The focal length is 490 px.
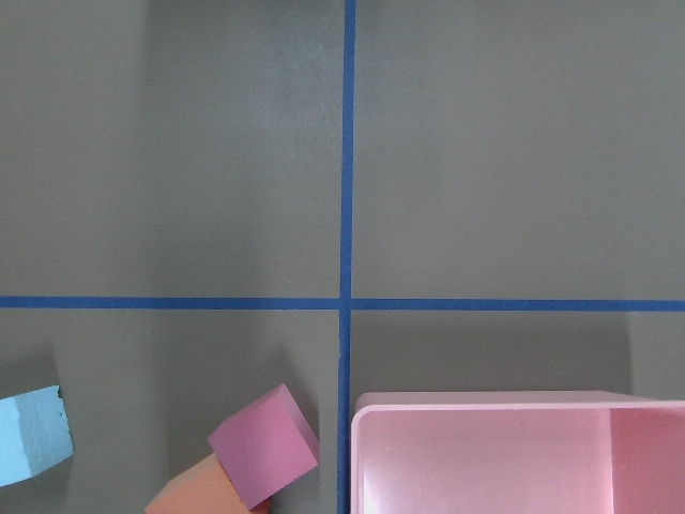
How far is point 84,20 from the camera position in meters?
0.44

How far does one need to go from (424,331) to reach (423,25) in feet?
0.92

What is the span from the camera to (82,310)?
0.42 metres

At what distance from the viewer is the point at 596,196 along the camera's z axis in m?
0.45

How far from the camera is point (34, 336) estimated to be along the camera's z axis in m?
0.41

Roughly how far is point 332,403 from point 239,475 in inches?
3.95

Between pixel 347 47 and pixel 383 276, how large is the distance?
21.1 cm

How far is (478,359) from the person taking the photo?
0.43 metres

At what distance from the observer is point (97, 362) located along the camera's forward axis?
0.41 metres

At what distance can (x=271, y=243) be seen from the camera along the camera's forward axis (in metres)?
0.43

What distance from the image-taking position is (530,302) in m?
0.44

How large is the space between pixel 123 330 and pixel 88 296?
42 mm

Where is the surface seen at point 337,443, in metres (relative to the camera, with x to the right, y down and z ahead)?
(-0.004, 0.160, 0.419)

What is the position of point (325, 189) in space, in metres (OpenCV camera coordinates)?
(-0.015, -0.059, 0.438)

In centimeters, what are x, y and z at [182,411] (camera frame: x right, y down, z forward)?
(-13.5, 13.2, 41.5)

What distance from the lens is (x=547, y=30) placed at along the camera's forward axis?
46.2 centimetres

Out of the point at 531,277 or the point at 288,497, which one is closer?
the point at 288,497

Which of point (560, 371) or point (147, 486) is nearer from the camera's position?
point (147, 486)

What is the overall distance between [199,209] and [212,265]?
50 mm

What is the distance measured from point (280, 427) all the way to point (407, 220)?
0.668 feet
